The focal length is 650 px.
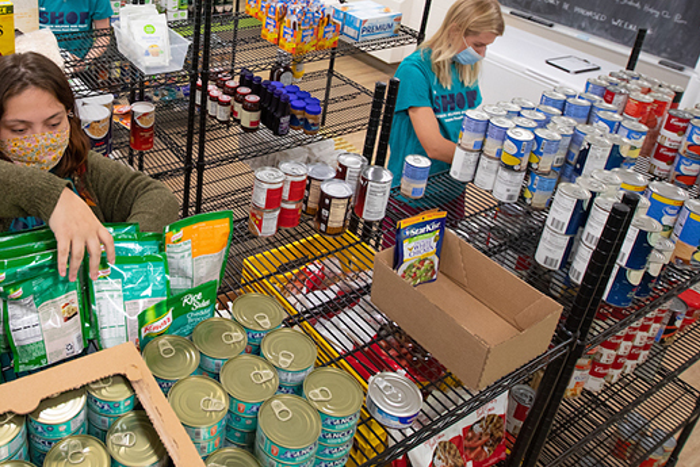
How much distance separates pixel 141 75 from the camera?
264 cm

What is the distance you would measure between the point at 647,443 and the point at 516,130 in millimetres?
1516

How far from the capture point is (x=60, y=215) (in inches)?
45.8

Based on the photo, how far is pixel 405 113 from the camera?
2.55 meters

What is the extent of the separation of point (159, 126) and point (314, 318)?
8.30ft

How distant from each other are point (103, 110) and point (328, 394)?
186cm

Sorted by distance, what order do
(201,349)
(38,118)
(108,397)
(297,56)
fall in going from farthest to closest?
(297,56)
(38,118)
(201,349)
(108,397)

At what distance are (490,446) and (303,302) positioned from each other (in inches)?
23.5

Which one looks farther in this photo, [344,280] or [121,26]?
[121,26]

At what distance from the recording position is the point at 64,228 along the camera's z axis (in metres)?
1.13

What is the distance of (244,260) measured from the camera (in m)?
1.71

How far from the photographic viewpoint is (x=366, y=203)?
69.1 inches

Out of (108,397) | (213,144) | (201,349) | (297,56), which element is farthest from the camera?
(213,144)

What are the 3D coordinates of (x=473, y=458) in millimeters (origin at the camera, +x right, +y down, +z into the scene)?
(300, 546, 1608)

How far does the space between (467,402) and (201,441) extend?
557 millimetres

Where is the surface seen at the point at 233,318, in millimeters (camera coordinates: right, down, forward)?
(-239, 174, 1340)

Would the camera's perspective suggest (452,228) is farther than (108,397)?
Yes

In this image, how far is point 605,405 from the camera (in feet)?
7.05

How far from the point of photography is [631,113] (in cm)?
202

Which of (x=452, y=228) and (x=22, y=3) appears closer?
(x=452, y=228)

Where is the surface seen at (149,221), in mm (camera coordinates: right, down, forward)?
(-479, -30, 1548)

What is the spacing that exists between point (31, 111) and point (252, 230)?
2.06 feet

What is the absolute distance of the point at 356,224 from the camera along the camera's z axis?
187cm
